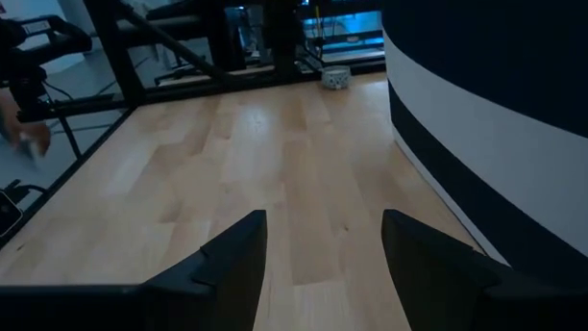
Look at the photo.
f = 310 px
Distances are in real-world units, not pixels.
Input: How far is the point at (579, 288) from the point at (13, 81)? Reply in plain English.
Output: The real-world distance between the point at (579, 288) and the point at (13, 81) is approximately 37.8 in.
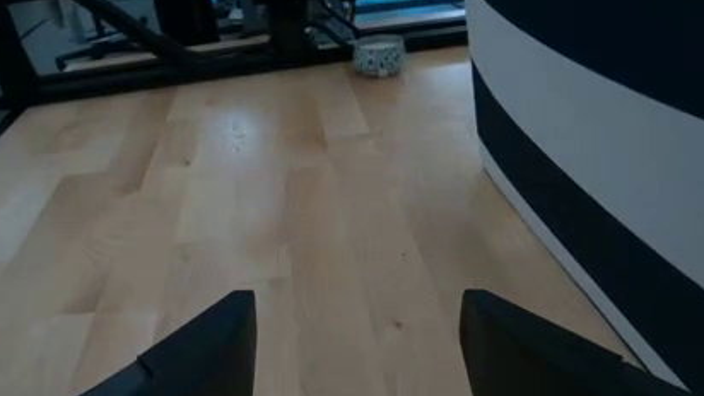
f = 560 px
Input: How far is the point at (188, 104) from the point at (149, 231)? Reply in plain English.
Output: The real-world distance between the point at (188, 104) and the point at (149, 231) is approximately 10.7 in.
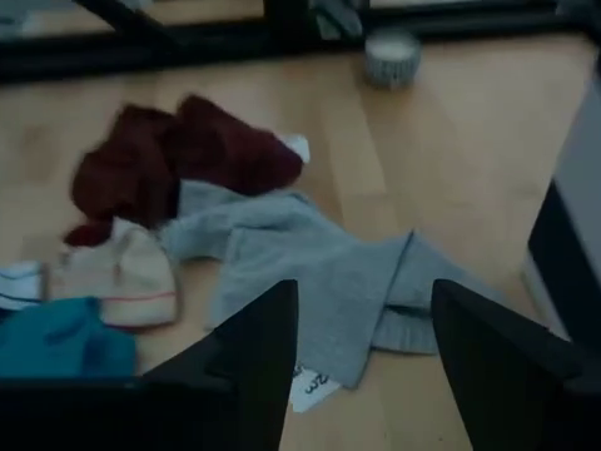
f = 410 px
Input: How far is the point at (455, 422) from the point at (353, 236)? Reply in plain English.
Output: The real-world distance between the point at (455, 422) and the point at (353, 236) is approximately 5.7 in.
